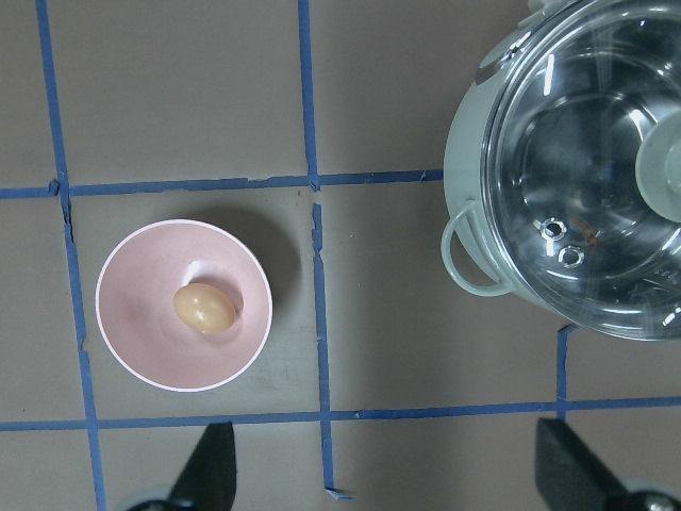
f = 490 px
**Question:** With the least rotation, the arm should get the bowl at (x=133, y=345) off the edge of the image. Should the camera yaw left or right?
A) right B) left
**Answer:** A) right

**Question:** If the camera pans left, does the pot at (x=468, y=138) leave the frame later or earlier than whatever is at the centre right now?
A) earlier B) later
**Answer:** A) earlier

**Question:** Would cropping away the left half of the photo leave the egg at (x=204, y=308) in it?
A) yes B) no
**Answer:** B) no

**Question:** Shifting the gripper to the camera's left: is that moving closer to the egg at (x=204, y=308)?
A) no B) yes
**Answer:** B) yes

